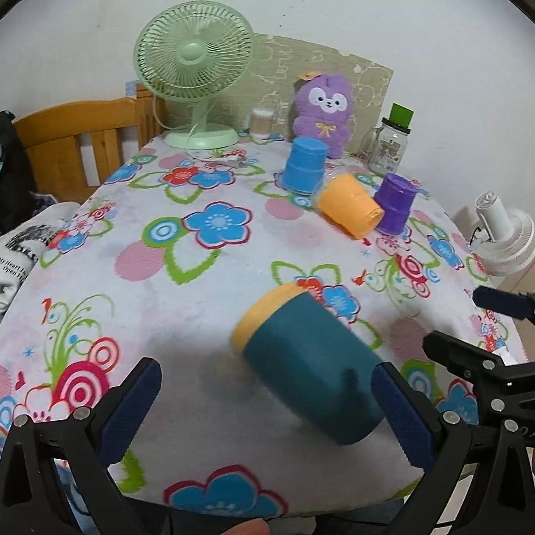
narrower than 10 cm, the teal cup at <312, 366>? Yes
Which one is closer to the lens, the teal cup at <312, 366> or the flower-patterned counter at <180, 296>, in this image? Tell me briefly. I'd say the teal cup.
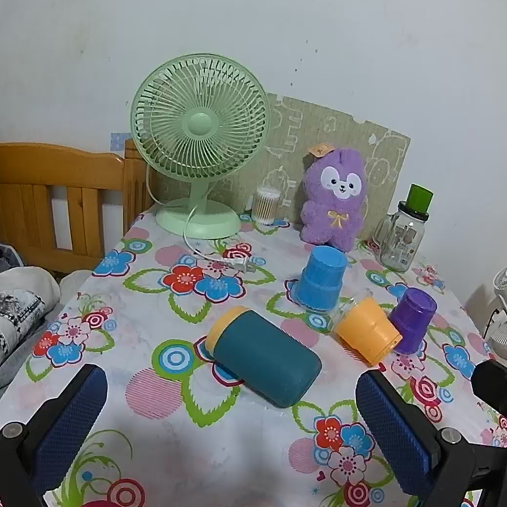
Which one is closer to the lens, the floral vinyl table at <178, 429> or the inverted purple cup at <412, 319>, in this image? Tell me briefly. I'd say the floral vinyl table.
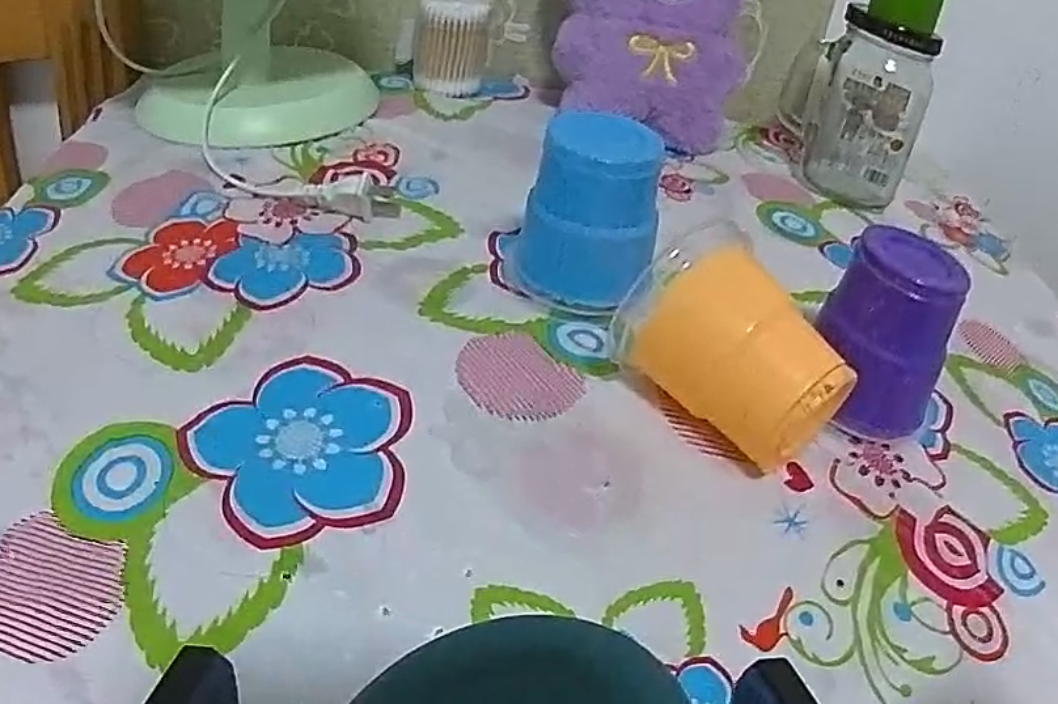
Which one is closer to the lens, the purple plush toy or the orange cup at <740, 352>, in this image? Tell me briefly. I'd say the orange cup.
